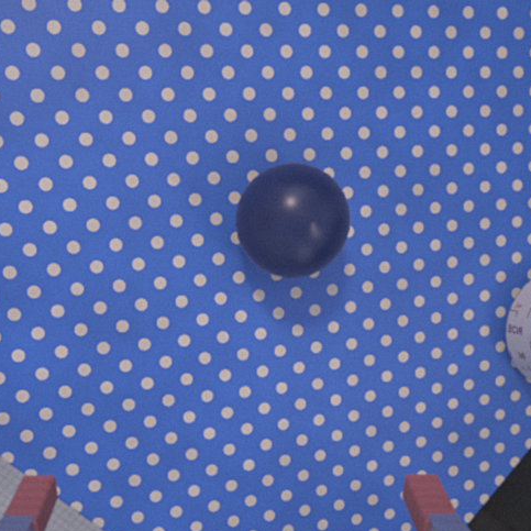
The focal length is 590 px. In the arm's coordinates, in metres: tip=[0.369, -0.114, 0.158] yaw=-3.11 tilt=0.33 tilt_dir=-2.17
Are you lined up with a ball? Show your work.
Ball: at (292, 220)
Going straight down, the gripper lands at: (155, 333)
Error right in the image ≈ 0.068 m
Error up in the image ≈ 0.069 m
Image right, in the arm's axes = (cos(yaw), sin(yaw)) = (cos(-3.11), sin(-3.11)) = (-1.000, -0.032)
Image up, in the arm's axes = (-sin(yaw), cos(yaw)) = (0.032, -1.000)
Move = error right × image right + error up × image up = 0.068 × (-1.000, -0.032) + 0.069 × (0.032, -1.000) = (-0.066, -0.071) m
New position = tip + move = (0.369, -0.114) + (-0.066, -0.071) = (0.303, -0.185) m
Length of the move = √((-0.066)² + (-0.071)²) = 0.097 m
Lined up (within 0.02 m)? 0.097 ≥ 0.02, so no
